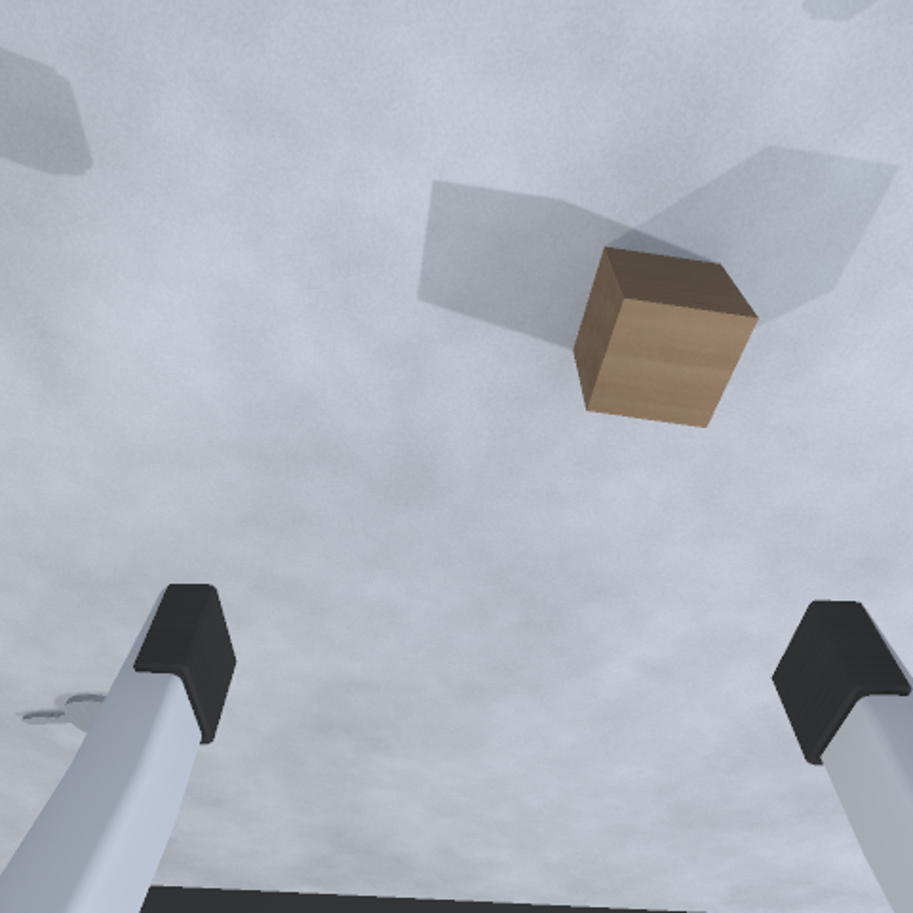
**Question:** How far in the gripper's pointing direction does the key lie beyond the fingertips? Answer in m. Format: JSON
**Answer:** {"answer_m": 0.099}

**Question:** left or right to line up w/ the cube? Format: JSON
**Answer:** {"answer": "right"}

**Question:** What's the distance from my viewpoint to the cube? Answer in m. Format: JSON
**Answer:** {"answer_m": 0.151}

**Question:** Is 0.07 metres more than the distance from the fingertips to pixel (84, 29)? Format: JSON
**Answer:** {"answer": false}

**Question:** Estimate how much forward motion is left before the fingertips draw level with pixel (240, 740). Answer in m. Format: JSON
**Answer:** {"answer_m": 0.100}

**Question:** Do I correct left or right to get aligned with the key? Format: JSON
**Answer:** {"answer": "left"}

